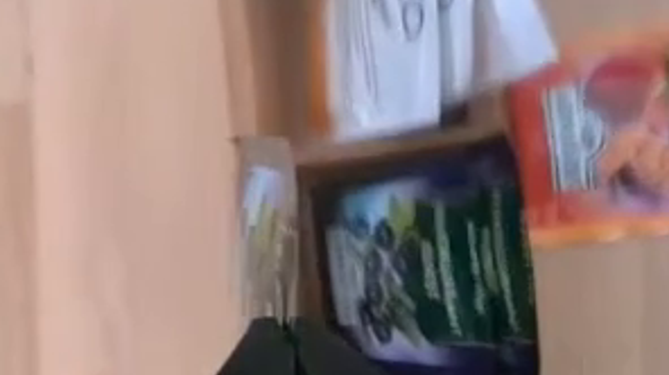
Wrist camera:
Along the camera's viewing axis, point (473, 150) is 20.6 cm out.
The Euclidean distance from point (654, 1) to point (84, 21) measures 21.1 cm.
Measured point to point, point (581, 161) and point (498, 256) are 6.3 cm apart.
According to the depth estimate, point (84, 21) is 30.4 cm from the camera.
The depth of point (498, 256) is 20.1 cm.
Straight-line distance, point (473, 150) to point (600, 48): 7.2 cm.
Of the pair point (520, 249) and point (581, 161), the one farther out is point (581, 161).
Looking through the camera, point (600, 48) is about 25.0 cm away.
